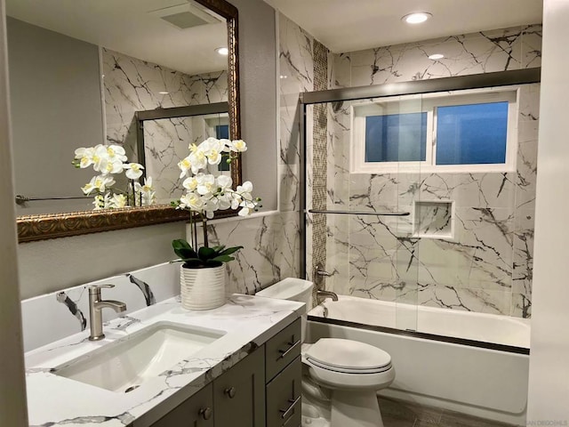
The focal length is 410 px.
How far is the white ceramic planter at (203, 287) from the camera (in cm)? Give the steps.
Endpoints: (180, 286), (226, 286)
Actual span ≈ 18.4 cm
Span in pixels = 226 - 180 = 46 px
Distance = focal length * actual span / span in pixels = 410 * 18.4 / 46 = 164.0 cm
